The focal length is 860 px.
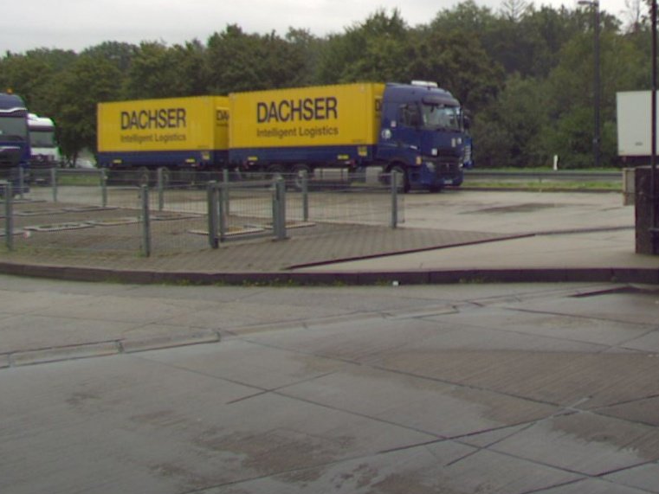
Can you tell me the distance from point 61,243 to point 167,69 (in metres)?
52.7

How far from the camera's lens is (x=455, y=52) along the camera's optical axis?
171 ft

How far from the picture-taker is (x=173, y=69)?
65.1 metres

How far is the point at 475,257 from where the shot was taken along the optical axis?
35.4 feet

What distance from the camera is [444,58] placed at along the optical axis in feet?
168

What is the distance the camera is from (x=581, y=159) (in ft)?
147

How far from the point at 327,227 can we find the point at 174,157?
2529 centimetres

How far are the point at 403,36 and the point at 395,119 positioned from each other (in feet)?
88.0

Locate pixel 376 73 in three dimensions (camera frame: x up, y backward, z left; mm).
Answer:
(10281, -52602, -2842)

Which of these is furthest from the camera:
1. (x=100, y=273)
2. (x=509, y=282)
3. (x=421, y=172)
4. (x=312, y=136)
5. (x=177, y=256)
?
(x=312, y=136)

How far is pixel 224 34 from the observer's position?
218 feet

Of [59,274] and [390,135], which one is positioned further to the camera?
[390,135]

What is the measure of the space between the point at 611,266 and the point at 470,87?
4396 cm

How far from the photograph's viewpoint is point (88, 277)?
11.1 metres

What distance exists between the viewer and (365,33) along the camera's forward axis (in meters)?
53.6

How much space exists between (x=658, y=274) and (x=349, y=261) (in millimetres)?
3657

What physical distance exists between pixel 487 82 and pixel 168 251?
44.3m

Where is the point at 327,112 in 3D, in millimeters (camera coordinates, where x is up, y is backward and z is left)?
(4980, -32928, 75)

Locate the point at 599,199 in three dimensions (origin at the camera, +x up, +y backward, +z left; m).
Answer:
(1.39, -26.15, -8.39)

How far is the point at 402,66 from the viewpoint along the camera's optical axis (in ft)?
173

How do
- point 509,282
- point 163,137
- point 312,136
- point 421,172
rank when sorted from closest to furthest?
point 509,282, point 421,172, point 312,136, point 163,137

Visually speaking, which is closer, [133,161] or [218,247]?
[218,247]

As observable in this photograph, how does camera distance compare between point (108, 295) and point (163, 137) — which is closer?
point (108, 295)
